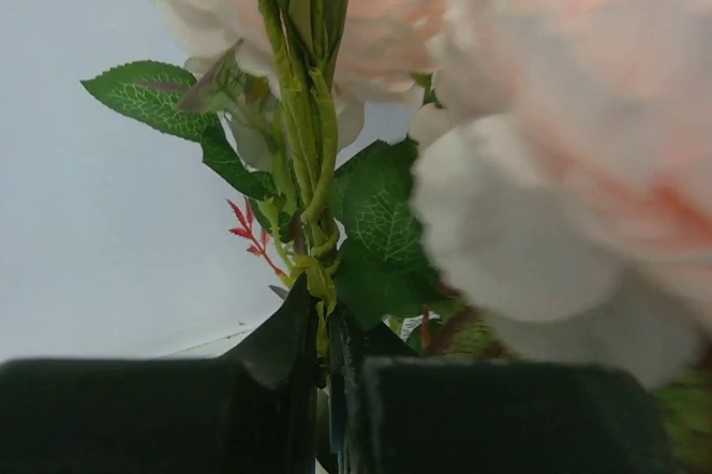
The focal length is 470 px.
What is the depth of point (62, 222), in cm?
36.9
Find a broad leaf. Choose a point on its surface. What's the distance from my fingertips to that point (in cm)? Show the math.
Where the fingertips would meet: at (323, 279), depth ~ 14.9 cm
Broad leaf: at (139, 88), depth ~ 13.8 cm
Forward = object depth - fingertip depth = 13.8 - 14.9 = -1.1 cm
Right of the fingertips ~ -5.5 cm
Down from the fingertips ~ -5.8 cm
Distance = sqrt(forward**2 + right**2 + down**2) = sqrt((-1.1)**2 + (-5.5)**2 + (-5.8)**2) = 8.1 cm
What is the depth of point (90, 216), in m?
0.372
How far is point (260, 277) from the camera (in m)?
0.475
